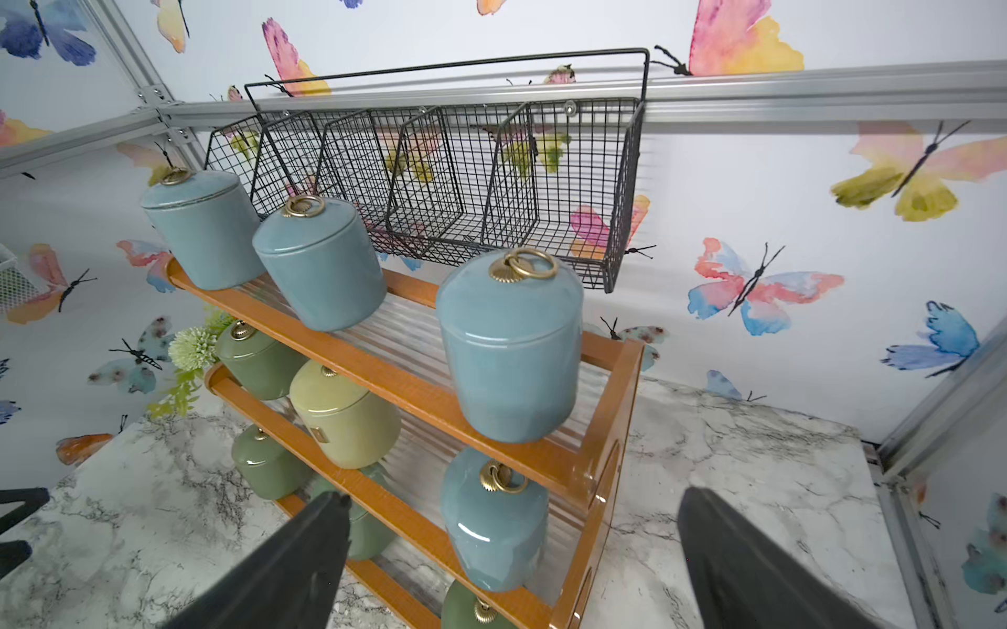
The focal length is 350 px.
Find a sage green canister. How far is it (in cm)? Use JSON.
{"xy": [274, 473], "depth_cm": 44.3}
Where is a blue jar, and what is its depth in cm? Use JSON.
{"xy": [512, 297], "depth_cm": 15.9}
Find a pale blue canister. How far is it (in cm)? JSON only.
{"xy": [312, 243], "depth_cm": 24.3}
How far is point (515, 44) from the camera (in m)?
0.379
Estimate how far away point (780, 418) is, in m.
0.500
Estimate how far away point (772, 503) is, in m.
0.426
